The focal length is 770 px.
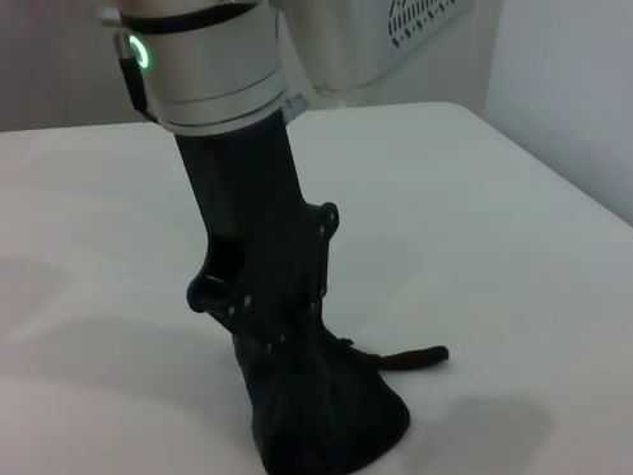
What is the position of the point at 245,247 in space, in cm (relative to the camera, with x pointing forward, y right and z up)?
(32.9, -3.0, -0.4)

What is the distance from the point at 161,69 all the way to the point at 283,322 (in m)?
0.132

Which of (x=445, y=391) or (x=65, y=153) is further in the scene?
(x=65, y=153)

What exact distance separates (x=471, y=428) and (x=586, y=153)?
0.398 meters

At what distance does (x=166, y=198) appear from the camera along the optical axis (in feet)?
2.044

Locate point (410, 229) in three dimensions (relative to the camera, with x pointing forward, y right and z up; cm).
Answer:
(59.8, 7.3, 0.6)

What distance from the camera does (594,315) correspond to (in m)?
0.510

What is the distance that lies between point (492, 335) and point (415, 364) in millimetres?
64

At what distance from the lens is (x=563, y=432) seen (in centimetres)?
41.0

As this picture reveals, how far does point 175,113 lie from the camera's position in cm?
28.9

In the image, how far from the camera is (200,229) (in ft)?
1.905

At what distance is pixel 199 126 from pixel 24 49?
1.666 m

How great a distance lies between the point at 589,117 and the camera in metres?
0.709

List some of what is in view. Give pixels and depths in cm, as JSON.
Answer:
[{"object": "rag", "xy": [327, 425], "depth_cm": 37.8}]

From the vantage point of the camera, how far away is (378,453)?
15.25 inches

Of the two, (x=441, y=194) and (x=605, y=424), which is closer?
(x=605, y=424)

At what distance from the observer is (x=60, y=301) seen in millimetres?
495

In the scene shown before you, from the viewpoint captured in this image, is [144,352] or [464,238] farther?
[464,238]
